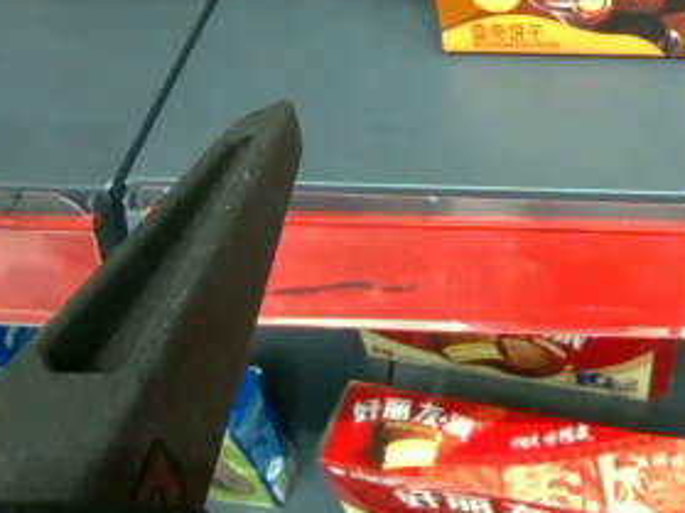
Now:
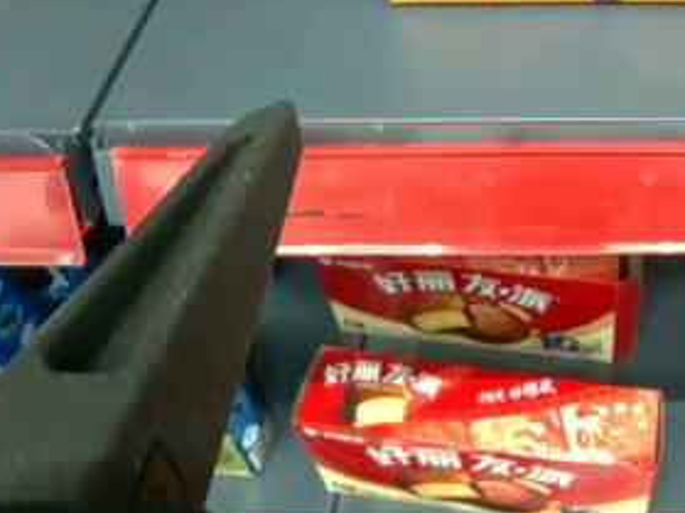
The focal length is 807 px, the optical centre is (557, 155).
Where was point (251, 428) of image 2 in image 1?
[276, 460]
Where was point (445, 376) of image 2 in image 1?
[478, 418]
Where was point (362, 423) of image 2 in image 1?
[391, 465]
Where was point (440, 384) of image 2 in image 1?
[473, 426]
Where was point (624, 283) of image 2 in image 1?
hidden
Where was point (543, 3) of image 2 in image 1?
[608, 56]
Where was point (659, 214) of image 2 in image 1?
out of view
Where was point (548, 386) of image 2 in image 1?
[585, 433]
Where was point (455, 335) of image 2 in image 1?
[485, 366]
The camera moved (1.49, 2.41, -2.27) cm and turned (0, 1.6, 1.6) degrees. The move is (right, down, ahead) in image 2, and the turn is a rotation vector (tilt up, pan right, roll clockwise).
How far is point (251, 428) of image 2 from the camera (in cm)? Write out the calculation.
In image 1: (276, 460)
Lens distortion: small
With the camera's turn undone = (276, 460) rotated by (0, -1.6, -1.6) degrees = (259, 471)
Disparity in y = 471 − 428 = 43 px
Pixels from centre = 471 − 155 = 316 px
Depth = (focal length × move down − pixels from centre × move ahead) / disparity = (807 × 2.41 − 316 × (-2.27)) / 43 = (1944.87 − (-717.32)) / 43 = 2662.19 / 43 = 61.9 cm
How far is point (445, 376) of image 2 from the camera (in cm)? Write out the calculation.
In image 1: (478, 418)
Lens distortion: small
With the camera's turn undone = (478, 418) rotated by (0, -1.6, -1.6) degrees = (463, 421)
Disparity in y = 421 − 376 = 45 px
Pixels from centre = 421 − 155 = 266 px
Depth = (focal length × move down − pixels from centre × move ahead) / disparity = (807 × 2.41 − 266 × (-2.27)) / 45 = (1944.87 − (-603.82)) / 45 = 2548.69 / 45 = 56.6 cm
